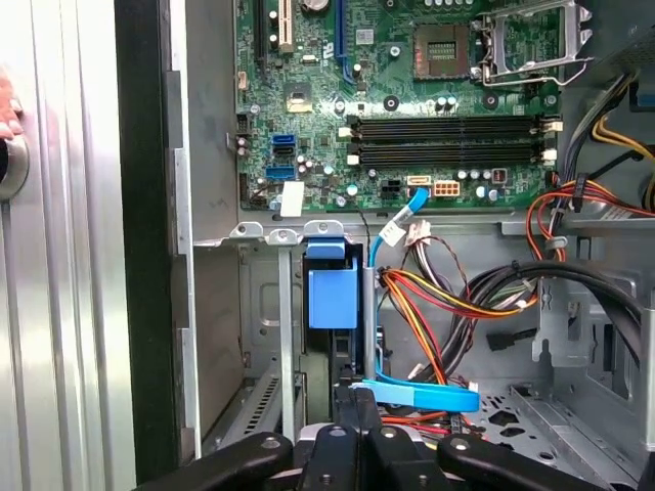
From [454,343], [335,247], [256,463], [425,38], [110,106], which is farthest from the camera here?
[110,106]

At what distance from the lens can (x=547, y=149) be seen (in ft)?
0.928

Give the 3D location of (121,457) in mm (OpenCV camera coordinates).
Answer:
(-185, 185, 359)

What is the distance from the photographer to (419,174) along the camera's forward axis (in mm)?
306

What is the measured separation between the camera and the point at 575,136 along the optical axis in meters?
0.293

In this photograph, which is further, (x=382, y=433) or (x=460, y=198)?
(x=460, y=198)

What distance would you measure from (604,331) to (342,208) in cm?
22.5

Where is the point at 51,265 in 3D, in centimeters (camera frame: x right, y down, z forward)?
(-24.2, 1.3, 35.2)

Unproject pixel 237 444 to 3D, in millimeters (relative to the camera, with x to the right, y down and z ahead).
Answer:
(-24, 51, 105)

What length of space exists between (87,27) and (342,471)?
1.311 feet

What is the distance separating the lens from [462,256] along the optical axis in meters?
0.320

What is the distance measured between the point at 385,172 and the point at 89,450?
1.167 feet

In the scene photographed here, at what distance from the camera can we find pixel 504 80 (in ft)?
0.972

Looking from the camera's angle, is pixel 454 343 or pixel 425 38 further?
pixel 425 38

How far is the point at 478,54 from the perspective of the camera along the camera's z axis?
299 mm

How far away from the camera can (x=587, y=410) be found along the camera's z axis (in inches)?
10.54

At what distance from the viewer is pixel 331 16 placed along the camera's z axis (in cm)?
30.5

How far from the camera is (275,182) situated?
313mm

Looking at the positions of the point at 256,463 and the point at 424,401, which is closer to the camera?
the point at 256,463

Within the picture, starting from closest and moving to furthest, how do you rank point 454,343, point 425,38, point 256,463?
point 256,463
point 454,343
point 425,38

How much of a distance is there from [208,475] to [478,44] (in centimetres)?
32.3

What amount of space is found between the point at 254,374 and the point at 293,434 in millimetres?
159

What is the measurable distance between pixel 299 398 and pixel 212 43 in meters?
0.232
